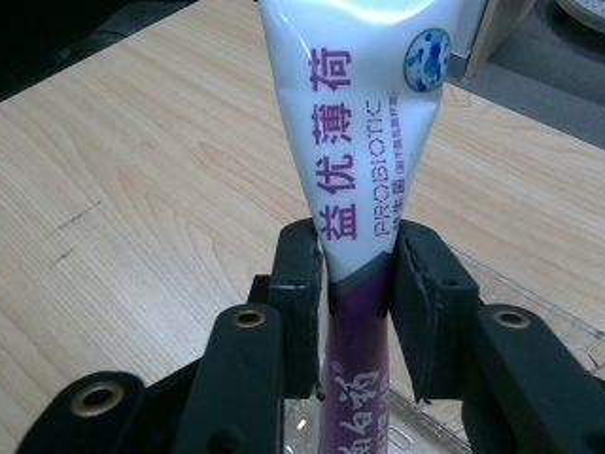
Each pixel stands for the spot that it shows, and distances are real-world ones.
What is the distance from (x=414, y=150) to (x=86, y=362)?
0.207 m

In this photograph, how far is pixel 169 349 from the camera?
0.218 metres

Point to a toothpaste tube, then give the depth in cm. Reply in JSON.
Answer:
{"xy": [356, 122], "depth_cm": 8.1}

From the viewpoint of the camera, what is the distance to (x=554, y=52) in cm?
139.5

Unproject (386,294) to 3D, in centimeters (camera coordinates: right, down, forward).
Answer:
(1.9, 1.5, 9.3)

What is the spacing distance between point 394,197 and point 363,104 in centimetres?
2.0

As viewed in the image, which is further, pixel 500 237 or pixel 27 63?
pixel 27 63

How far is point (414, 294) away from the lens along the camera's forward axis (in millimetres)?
80

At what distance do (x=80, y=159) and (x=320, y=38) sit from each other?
0.276m

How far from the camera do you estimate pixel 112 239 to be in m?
0.259

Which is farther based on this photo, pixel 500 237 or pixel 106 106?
pixel 106 106

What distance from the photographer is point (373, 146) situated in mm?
82

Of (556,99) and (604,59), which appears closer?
(556,99)

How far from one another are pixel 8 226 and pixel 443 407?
27.8 centimetres

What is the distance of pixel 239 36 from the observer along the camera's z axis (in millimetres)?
391

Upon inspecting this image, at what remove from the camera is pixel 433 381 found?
0.249ft

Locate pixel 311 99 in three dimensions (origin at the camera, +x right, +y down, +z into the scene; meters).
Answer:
(0.002, -0.025, 0.080)

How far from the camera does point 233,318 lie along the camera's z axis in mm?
71
